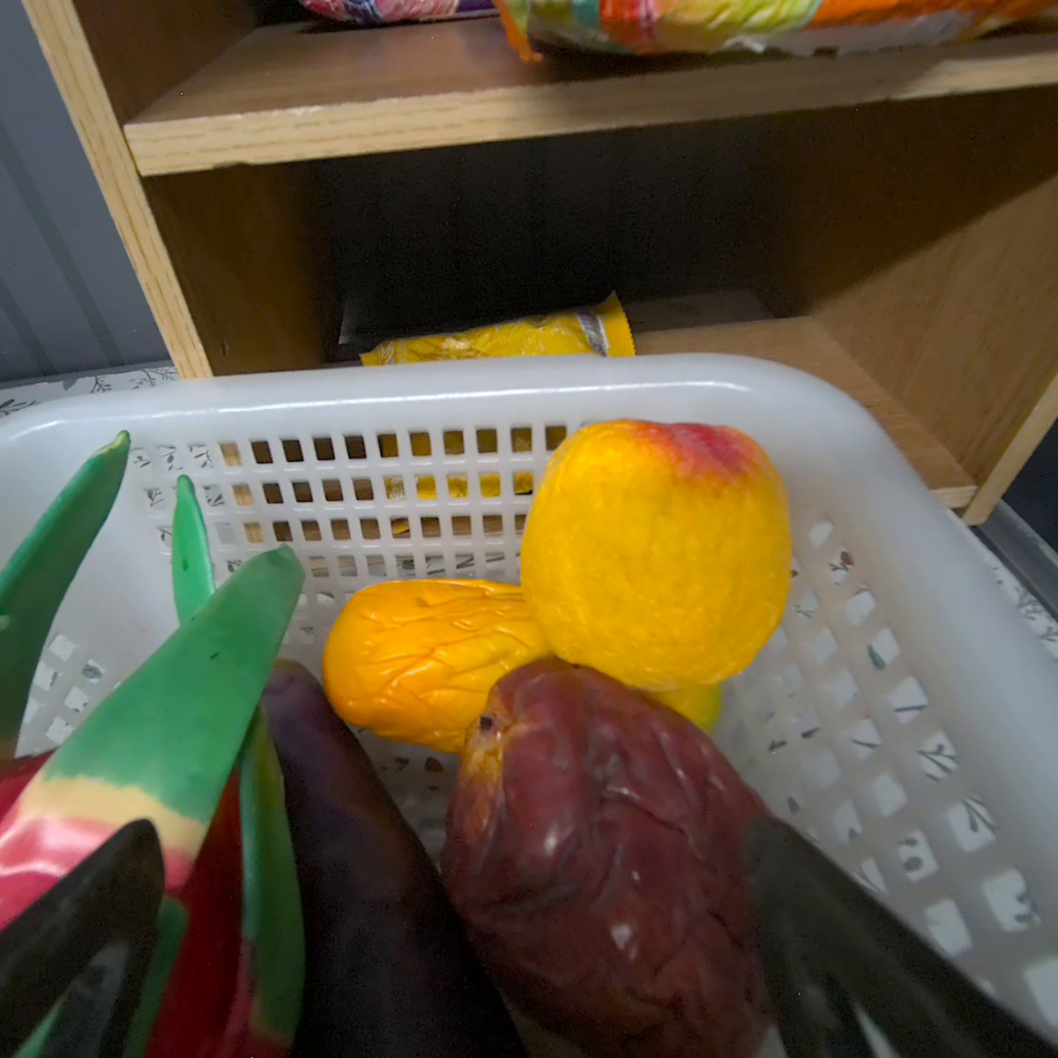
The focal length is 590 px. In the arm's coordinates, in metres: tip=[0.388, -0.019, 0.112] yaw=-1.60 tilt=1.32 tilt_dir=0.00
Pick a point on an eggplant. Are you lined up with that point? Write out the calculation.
Eggplant: at (403, 994)
Going straight down, the gripper lands at: (467, 932)
Offset right in the image ≈ -0.013 m
Offset up in the image ≈ -0.008 m
Image right, in the arm's axes = (cos(yaw), sin(yaw)) = (cos(-1.60), sin(-1.60)) = (-0.029, -1.000)
Image up, in the arm's axes = (-sin(yaw), cos(yaw)) = (1.000, -0.029)
Move = offset right × image right + offset up × image up = -0.013 × (-0.029, -1.000) + (-0.008) × (1.000, -0.029) = (-0.008, 0.013) m
Target = tip + move = (0.388, -0.019) + (-0.008, 0.013) = (0.380, -0.006) m
Distance to move = √((-0.008)² + 0.013²) = 0.015 m
Lined up (within 0.02 m)? 0.015 < 0.02, so yes
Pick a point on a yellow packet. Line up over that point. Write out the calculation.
Yellow packet: at (585, 328)
Going straight down, the gripper lands at: (467, 932)
Offset right in the image ≈ 0.066 m
Offset up in the image ≈ 0.253 m
Image right, in the arm's axes = (cos(yaw), sin(yaw)) = (cos(-1.60), sin(-1.60)) = (-0.029, -1.000)
Image up, in the arm's axes = (-sin(yaw), cos(yaw)) = (1.000, -0.029)
Move = offset right × image right + offset up × image up = 0.066 × (-0.029, -1.000) + 0.253 × (1.000, -0.029) = (0.251, -0.073) m
Target = tip + move = (0.388, -0.019) + (0.251, -0.073) = (0.639, -0.092) m
Distance to move = √(0.251² + (-0.073)²) = 0.261 m
Lined up before moving (within 0.02 m)? 0.261 ≥ 0.02, so no
